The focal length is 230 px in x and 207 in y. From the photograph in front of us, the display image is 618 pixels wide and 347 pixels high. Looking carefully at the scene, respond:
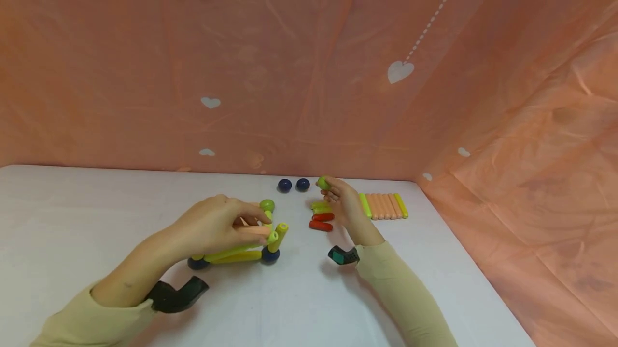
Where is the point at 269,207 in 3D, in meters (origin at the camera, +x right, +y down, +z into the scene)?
(-0.092, 0.085, 0.498)

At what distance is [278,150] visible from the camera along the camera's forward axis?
52.8 cm

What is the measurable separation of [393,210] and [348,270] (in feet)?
0.737

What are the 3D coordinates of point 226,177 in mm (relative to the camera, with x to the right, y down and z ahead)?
(-211, 13, 562)

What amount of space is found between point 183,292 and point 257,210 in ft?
0.422

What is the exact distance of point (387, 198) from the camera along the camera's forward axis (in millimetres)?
621

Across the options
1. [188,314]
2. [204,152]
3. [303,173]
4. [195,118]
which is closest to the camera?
[188,314]

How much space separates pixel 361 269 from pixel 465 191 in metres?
0.406

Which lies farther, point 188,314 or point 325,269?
point 325,269

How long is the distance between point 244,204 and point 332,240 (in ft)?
0.914

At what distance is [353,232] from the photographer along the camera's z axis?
16.74 inches

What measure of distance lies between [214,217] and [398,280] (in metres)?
0.298

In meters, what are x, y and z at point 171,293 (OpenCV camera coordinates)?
(-0.156, 0.149, 0.253)

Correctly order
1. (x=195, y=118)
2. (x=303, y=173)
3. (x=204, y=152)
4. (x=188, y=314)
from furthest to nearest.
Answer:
(x=303, y=173)
(x=204, y=152)
(x=195, y=118)
(x=188, y=314)

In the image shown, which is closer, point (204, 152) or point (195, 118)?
point (195, 118)

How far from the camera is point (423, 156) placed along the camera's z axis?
0.649 metres

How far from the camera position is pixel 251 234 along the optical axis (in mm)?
300

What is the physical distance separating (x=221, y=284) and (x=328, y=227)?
0.785 ft

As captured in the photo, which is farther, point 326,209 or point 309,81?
point 326,209

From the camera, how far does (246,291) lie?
38.0 cm

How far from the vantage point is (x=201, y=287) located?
0.273 meters

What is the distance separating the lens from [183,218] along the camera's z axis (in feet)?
0.822

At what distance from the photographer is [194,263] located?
37.4cm
